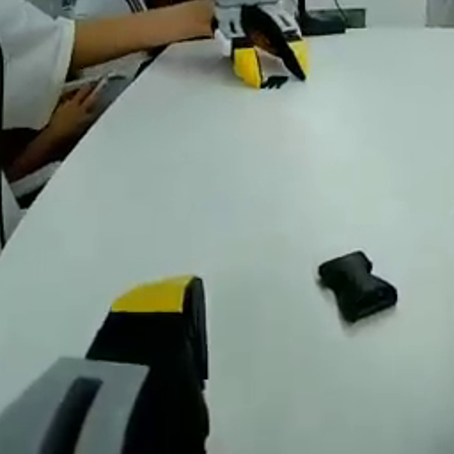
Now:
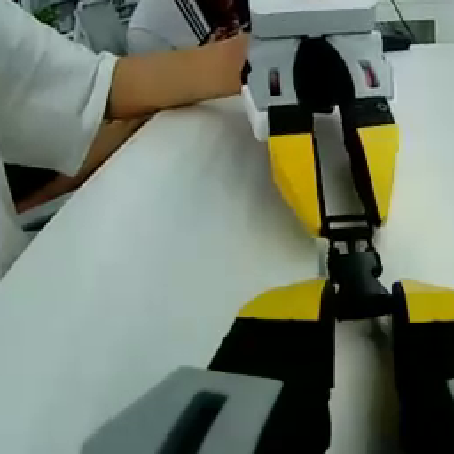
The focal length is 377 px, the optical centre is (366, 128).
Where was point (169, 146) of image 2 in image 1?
[150, 108]
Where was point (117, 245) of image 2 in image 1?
[129, 177]
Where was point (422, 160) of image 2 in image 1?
[366, 112]
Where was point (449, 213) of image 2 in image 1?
[391, 144]
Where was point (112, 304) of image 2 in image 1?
[137, 215]
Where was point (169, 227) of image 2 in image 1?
[171, 162]
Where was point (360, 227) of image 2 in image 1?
moved
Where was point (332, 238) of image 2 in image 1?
moved
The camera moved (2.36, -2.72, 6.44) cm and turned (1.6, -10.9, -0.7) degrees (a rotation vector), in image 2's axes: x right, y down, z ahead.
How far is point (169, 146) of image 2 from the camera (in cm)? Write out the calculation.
Same point in image 1: (150, 108)
Lens distortion: too large to triangulate
Depth by eye ≈ 28.3 cm
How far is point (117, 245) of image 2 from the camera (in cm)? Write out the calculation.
Same point in image 1: (129, 177)
Lens distortion: too large to triangulate
Depth by eye ≈ 16.2 cm
